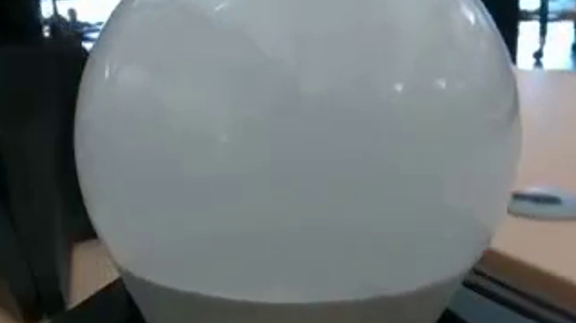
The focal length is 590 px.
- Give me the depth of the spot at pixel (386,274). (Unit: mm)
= 66
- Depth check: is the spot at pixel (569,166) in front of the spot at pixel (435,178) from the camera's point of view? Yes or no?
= no
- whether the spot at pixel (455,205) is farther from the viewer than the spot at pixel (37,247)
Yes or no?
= no
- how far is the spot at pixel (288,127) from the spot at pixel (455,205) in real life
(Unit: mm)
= 20
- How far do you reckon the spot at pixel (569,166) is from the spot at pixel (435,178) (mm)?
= 626
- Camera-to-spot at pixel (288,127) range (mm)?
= 64
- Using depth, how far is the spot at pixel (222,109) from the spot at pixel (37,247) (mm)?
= 77
